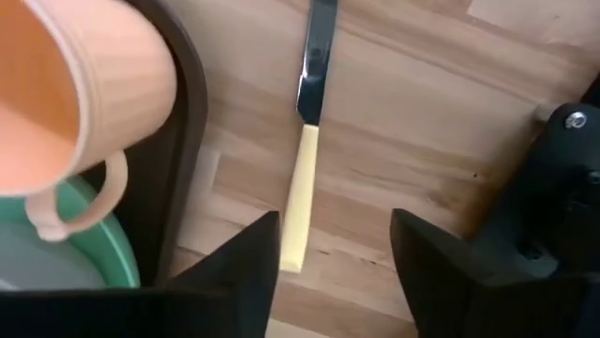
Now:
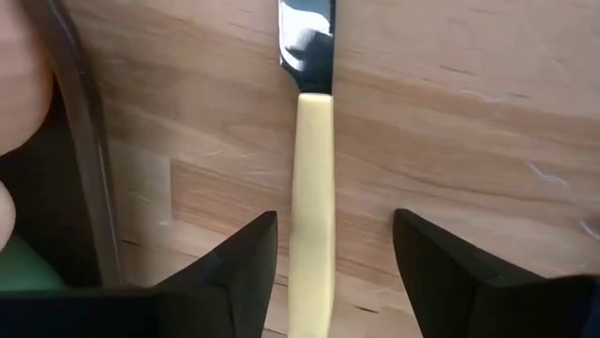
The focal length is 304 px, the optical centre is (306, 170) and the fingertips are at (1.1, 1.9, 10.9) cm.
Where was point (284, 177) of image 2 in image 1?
[286, 167]
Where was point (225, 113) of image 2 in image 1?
[260, 130]
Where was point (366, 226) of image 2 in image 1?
[328, 197]
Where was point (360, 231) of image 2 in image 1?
[326, 200]
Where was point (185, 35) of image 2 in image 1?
[244, 89]
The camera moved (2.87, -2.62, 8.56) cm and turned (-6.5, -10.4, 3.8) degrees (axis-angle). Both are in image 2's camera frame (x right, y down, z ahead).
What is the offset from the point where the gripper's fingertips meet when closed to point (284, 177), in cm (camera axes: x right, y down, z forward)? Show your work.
Same point in image 1: (286, 167)
Lens distortion: small
Corrected for the turn = (286, 167) rotated by (6.5, 10.4, -3.8) degrees = (340, 132)
Parallax in x = 340 - 284 = 56 px
Pixels from centre = 340 - 306 = 34 px
Depth = (focal length · move right - pixels from centre · move ahead) / parallax = (304 · 2.87 - 34 · 8.56) / 56 = (872.48 - 291.04) / 56 = 581.44 / 56 = 10.4 cm
Right of the camera = (x - centre x) · depth / focal length = (284 - 306) · 10.4 / 304 = -0.8 cm
Down from the camera = (y - centre y) · depth / focal length = (177 - 170) · 10.4 / 304 = 0.2 cm
From the fingertips = (right, down, depth) - fingertips = (-0.8, 0.2, 10.4) - (1.1, 1.9, 10.9) = (-1.9, -1.7, -0.5) cm
Between the fingers? maybe
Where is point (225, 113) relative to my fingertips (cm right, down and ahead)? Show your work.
Same point in image 1: (260, 130)
Lens distortion: small
Corrected for the turn = (260, 130) rotated by (6.5, 10.4, -3.8) degrees = (311, 96)
Parallax in x = 311 - 225 = 86 px
Pixels from centre = 311 - 306 = 5 px
Depth = (focal length · move right - pixels from centre · move ahead) / parallax = (304 · 2.87 - 5 · 8.56) / 86 = (872.48 - 42.8) / 86 = 829.68 / 86 = 9.6 cm
Right of the camera = (x - centre x) · depth / focal length = (225 - 306) · 9.6 / 304 = -2.6 cm
Down from the camera = (y - centre y) · depth / focal length = (113 - 170) · 9.6 / 304 = -1.8 cm
From the fingertips = (right, down, depth) - fingertips = (-2.6, -1.8, 9.6) - (1.1, 1.9, 10.9) = (-3.7, -3.7, -1.3) cm
Between the fingers? no
